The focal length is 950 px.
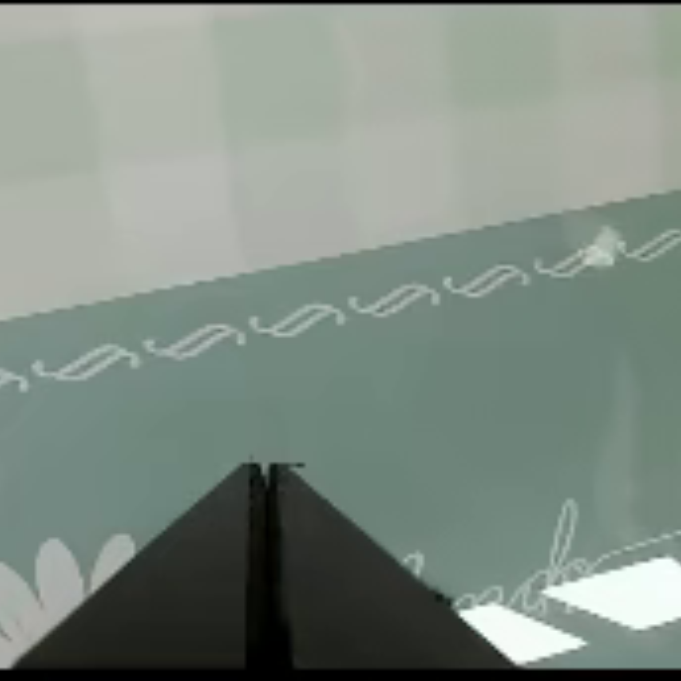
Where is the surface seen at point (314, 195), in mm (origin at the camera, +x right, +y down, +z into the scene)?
(-8, -46, 306)

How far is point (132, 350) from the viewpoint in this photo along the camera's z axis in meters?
0.293

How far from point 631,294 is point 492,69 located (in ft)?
0.321

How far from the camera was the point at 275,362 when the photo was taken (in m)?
0.310

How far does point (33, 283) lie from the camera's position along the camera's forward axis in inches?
10.99

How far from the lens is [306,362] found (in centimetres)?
31.4

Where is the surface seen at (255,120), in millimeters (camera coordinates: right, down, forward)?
(-26, -68, 295)

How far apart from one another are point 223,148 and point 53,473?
11.4cm

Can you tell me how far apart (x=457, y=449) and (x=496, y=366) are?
0.106ft

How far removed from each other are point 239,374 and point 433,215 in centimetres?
8.4

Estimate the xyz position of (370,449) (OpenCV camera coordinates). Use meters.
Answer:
(0.010, 0.037, 0.327)

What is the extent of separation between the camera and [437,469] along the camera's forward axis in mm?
337

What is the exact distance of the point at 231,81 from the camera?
0.291 m

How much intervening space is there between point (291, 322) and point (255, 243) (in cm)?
2.8

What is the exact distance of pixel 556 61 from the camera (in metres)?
0.329

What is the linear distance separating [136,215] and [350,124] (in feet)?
0.245

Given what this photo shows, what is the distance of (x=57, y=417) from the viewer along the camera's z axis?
0.288 meters

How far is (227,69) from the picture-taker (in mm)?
290
